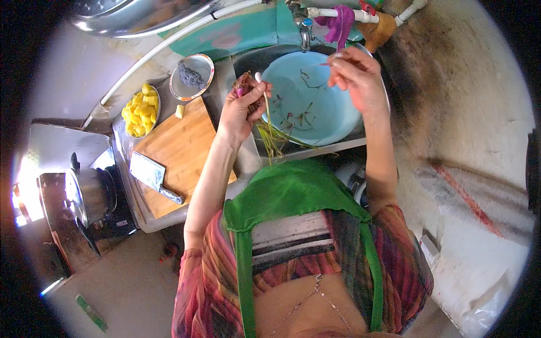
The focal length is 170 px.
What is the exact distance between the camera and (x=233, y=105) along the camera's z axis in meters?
0.264

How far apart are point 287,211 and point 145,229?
2.349 feet

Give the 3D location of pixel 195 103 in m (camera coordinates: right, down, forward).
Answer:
(-0.247, -0.206, 0.448)

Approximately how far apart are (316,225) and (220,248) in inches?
4.94

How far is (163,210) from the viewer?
524mm

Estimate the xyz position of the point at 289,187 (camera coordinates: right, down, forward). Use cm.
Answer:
(2.0, 2.6, 29.1)

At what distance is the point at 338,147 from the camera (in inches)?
17.31

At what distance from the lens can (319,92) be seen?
59.1 cm

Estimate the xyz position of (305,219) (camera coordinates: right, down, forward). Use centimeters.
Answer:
(3.5, 5.9, 21.0)

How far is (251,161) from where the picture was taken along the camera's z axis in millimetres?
489

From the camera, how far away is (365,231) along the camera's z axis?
19.4 centimetres

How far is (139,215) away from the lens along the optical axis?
53.8cm

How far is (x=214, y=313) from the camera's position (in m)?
0.142

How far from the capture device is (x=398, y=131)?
566 millimetres
